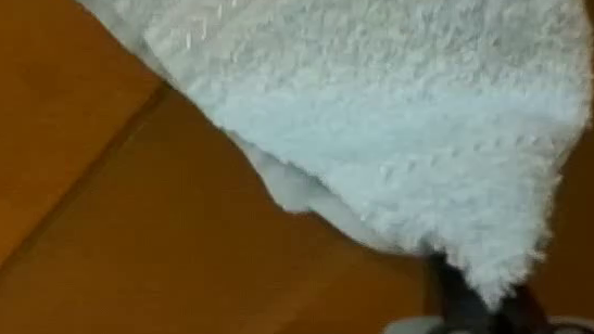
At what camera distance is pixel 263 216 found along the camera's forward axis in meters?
0.254

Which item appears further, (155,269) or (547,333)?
(155,269)

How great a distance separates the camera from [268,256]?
0.259m

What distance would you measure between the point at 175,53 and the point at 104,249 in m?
0.084

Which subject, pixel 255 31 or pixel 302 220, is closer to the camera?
pixel 255 31

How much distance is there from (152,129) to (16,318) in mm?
95

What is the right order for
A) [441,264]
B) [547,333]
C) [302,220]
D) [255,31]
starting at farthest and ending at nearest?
[302,220], [255,31], [441,264], [547,333]

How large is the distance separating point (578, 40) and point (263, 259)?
0.406 feet

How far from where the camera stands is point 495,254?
15.8cm

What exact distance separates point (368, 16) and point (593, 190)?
0.088m

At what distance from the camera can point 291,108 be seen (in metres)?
0.204

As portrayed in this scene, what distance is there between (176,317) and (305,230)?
0.059 m

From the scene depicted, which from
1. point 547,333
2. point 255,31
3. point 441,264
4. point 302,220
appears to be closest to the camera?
point 547,333

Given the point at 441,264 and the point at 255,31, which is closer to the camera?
the point at 441,264

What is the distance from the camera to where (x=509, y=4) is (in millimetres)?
188

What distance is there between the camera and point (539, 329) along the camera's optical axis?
13.0cm

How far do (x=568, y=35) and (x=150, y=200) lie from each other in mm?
140

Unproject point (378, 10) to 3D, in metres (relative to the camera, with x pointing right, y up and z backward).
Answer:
(0.020, 0.039, -0.200)

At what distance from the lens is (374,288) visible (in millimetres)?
256

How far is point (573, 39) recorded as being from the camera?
18.3 cm

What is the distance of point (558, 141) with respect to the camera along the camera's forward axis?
6.82 inches

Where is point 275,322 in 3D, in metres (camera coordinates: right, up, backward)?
(-0.007, -0.053, -0.268)

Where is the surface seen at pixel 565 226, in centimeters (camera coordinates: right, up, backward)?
(8.1, -1.8, -23.7)
